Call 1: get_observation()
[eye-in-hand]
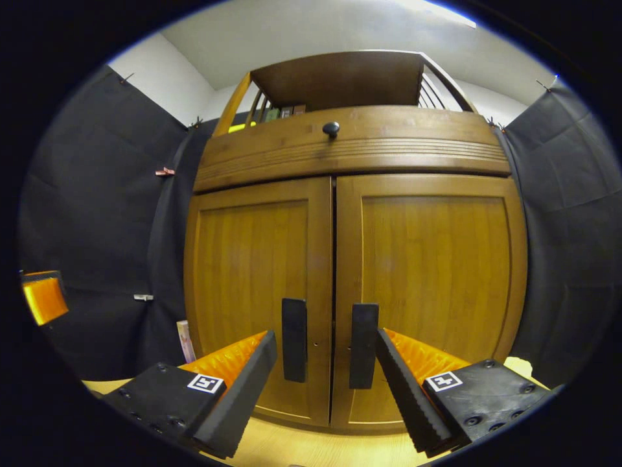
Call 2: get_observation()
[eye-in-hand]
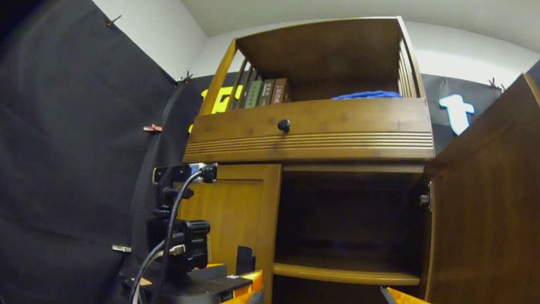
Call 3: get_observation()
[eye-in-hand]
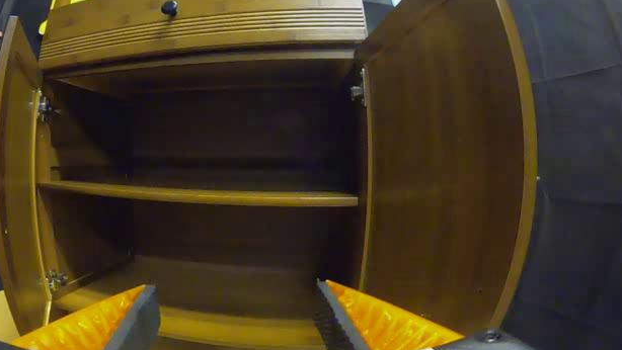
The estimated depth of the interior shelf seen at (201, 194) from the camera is 0.436 m.
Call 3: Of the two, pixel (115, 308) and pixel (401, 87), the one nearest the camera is pixel (115, 308).
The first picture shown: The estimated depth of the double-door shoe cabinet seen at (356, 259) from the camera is 0.241 m.
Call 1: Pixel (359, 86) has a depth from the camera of 0.541 m.
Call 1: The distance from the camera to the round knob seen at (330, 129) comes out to 0.264 m.
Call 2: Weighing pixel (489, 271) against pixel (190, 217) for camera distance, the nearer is pixel (489, 271).
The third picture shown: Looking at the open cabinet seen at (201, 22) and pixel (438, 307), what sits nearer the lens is pixel (438, 307).
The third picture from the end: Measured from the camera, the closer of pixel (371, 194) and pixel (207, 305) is pixel (371, 194).
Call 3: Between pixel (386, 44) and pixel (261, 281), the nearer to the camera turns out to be pixel (386, 44).
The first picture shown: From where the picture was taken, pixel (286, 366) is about 0.209 m away.
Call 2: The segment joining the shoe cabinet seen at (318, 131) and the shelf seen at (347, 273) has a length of 0.306 m.
